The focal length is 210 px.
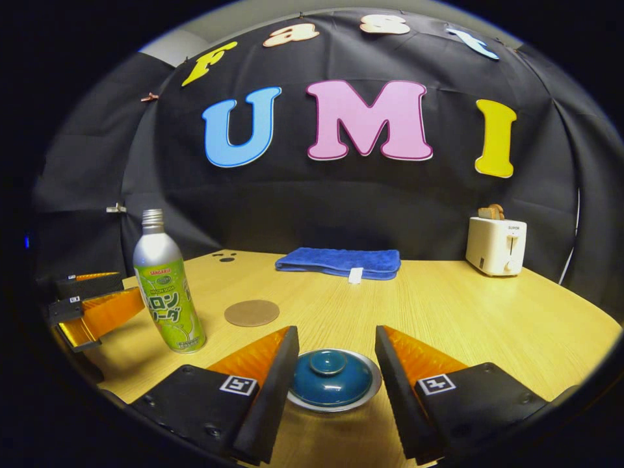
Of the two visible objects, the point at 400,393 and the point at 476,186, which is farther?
the point at 476,186

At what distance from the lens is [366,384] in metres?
0.103

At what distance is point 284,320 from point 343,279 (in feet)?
0.812

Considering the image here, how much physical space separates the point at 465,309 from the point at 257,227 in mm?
730

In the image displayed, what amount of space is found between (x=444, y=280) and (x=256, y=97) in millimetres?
920

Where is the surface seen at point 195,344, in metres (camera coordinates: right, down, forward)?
(-0.156, 0.156, 0.203)

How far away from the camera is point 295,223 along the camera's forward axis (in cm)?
74.6

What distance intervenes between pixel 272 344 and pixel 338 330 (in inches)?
8.00

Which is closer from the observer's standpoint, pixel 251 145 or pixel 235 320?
pixel 235 320

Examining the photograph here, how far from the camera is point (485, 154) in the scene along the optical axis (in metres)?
0.452

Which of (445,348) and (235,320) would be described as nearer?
(445,348)

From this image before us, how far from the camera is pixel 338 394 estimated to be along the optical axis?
3.73 inches

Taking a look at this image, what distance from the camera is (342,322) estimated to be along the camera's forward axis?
31.0 cm

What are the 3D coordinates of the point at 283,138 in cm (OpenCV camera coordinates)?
(-10.5, -36.9, 64.1)

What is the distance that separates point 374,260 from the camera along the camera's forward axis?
613 millimetres

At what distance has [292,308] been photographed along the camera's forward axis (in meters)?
0.368

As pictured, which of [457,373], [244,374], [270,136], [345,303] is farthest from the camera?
[270,136]

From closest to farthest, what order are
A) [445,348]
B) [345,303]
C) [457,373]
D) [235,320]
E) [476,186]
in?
[457,373]
[445,348]
[235,320]
[345,303]
[476,186]

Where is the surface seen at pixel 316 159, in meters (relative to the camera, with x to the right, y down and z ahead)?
(0.011, -0.275, 0.642)

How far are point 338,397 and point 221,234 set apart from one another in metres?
0.872

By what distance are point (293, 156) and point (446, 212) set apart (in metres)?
0.555

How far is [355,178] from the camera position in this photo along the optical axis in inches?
24.99

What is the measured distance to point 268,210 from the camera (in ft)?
2.467
